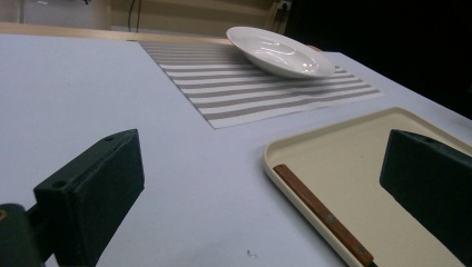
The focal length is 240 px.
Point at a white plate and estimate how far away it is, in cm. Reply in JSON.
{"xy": [276, 52], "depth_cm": 50.9}
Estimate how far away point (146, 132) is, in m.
0.224
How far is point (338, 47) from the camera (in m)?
1.236
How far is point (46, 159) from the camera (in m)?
0.175
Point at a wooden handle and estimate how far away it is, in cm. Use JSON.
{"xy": [340, 230], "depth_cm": 17.7}
